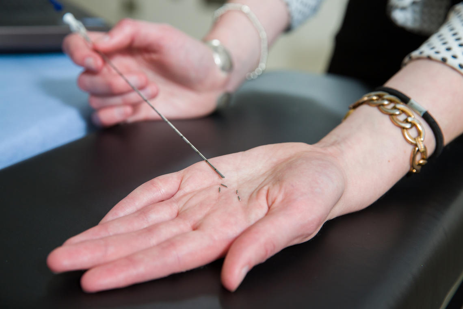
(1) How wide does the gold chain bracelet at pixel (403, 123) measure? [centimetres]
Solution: 1.2
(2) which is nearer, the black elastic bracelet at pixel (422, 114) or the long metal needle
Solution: black elastic bracelet
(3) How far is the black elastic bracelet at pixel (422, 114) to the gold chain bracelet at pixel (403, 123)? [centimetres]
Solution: 1.3
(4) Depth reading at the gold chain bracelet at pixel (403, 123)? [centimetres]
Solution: 30.6
